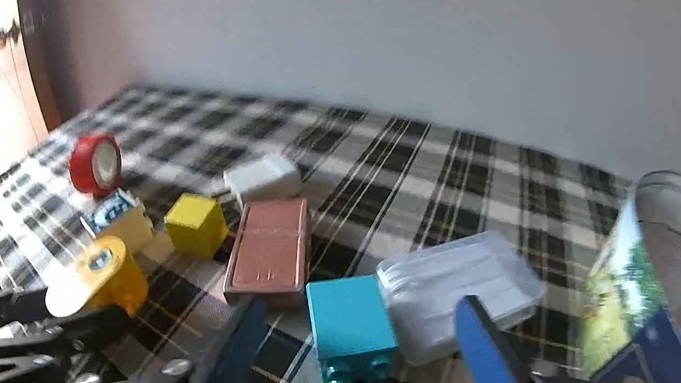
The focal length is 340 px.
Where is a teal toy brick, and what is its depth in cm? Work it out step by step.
Position in the image: (353, 332)
Edges: (313, 338), (390, 324)
Size in pixels = sqrt((390 - 313)**2 + (338 - 324)**2) = 78 px
Physical size ~ 3.1 cm
Distance from the camera = focal length * physical size / size in pixels = 340 * 3.1 / 78 = 13.5 cm
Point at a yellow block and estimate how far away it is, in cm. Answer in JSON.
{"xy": [195, 224], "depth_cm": 17.6}
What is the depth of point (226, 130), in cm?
32.5
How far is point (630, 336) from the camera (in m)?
0.10
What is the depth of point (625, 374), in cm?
10.1
